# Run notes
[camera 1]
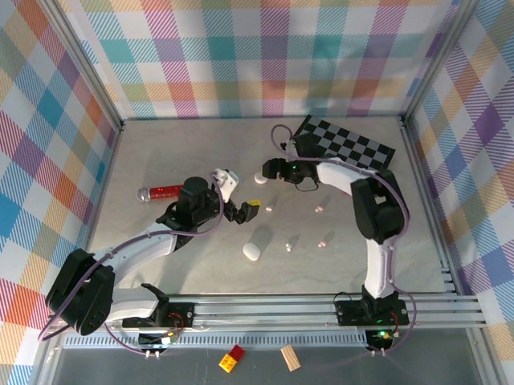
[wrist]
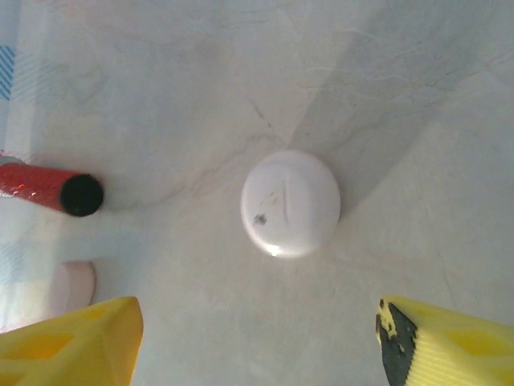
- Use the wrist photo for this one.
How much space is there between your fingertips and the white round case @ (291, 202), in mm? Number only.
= 56
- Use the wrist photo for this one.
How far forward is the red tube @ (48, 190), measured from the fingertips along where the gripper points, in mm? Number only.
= 176
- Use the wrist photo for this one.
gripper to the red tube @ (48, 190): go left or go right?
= left
